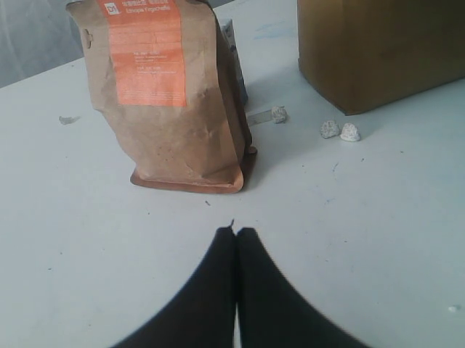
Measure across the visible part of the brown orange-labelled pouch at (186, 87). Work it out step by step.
Real span ≈ 10.5 cm
Edges: (101, 111), (235, 75)
Apparent span = sqrt((235 - 101)^2 + (111 - 75)^2) = 139 px
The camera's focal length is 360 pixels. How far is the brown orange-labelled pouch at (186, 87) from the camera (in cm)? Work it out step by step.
Distance = focal length * real span / apparent span = 360 * 10.5 / 139 = 27.2 cm
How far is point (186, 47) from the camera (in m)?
0.236
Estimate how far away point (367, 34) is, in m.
0.320
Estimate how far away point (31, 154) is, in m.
0.443
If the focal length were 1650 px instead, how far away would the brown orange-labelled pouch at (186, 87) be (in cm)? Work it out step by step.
Distance = focal length * real span / apparent span = 1650 * 10.5 / 139 = 124.6 cm
